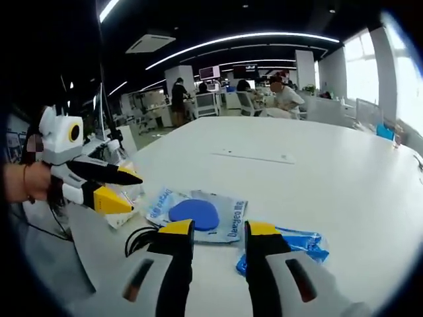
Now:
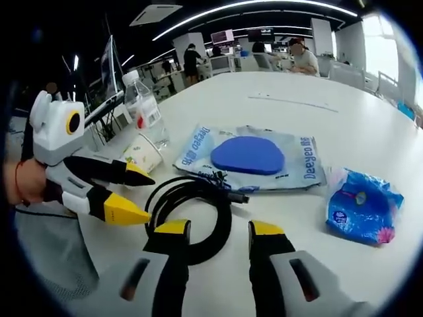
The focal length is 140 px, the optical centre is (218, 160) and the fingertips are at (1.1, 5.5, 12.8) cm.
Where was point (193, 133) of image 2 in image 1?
[158, 194]
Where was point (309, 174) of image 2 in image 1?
[232, 232]
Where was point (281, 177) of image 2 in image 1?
[212, 233]
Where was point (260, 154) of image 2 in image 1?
[202, 215]
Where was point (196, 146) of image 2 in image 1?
[160, 204]
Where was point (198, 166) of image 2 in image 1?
[160, 219]
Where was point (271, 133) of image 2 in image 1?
[215, 197]
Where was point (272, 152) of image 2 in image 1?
[211, 214]
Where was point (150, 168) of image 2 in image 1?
[128, 217]
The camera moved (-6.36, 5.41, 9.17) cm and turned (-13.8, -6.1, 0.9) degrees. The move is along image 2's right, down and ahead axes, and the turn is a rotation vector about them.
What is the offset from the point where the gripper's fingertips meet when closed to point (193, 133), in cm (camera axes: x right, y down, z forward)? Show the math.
Match in image 1: (158, 194)
Lens distortion: too large to triangulate
Estimated depth ≈ 24.6 cm
Right of the camera ≈ -4.5 cm
Down from the camera ≈ -5.0 cm
Offset = (right, down, depth) - fingertips = (-4.5, -5.0, 24.6) - (1.1, 5.5, 12.8) = (-5.6, -10.5, 11.8) cm
Between the fingers? no
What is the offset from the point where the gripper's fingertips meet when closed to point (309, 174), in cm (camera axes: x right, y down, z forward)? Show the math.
Match in image 1: (232, 232)
Lens distortion: too large to triangulate
Estimated depth ≈ 15.0 cm
Right of the camera ≈ 11.7 cm
Down from the camera ≈ 1.7 cm
Offset = (right, down, depth) - fingertips = (11.7, 1.7, 15.0) - (1.1, 5.5, 12.8) = (10.6, -3.8, 2.2) cm
Between the fingers? no
